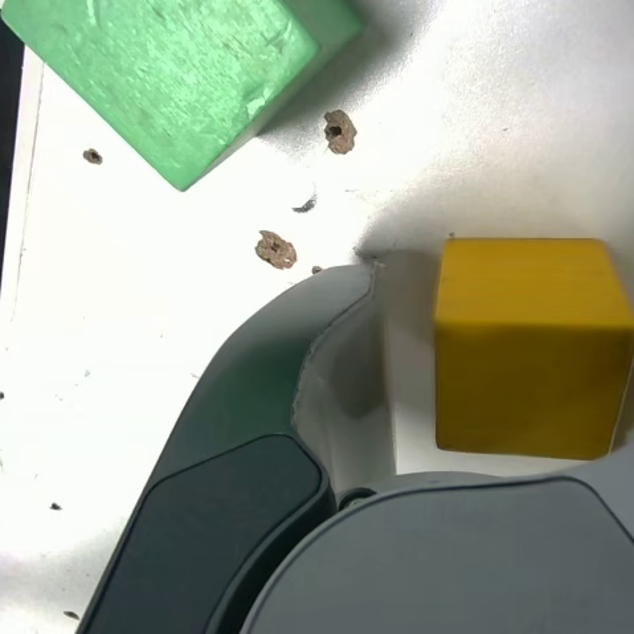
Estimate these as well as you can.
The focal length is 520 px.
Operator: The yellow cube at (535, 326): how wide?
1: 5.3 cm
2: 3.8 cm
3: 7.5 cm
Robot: 2
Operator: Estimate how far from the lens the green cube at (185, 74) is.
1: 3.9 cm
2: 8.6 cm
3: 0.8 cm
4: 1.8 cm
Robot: 2
